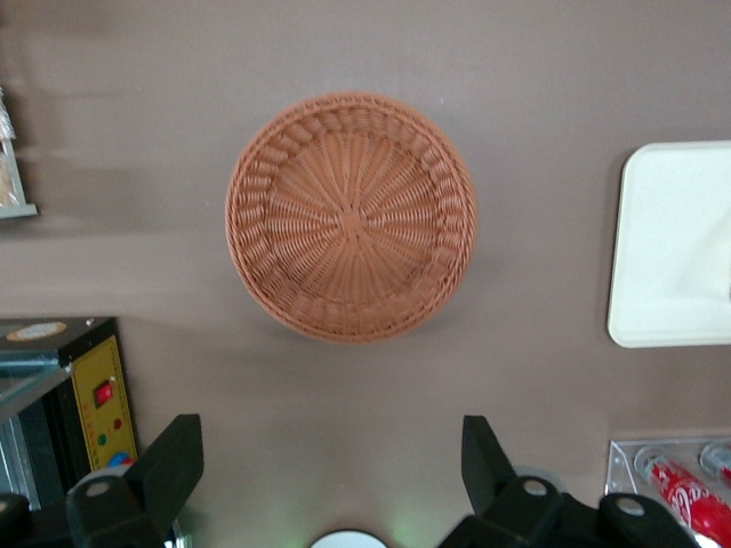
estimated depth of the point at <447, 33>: 51.4 centimetres
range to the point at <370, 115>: 50.2 centimetres
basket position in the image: <351, 218>
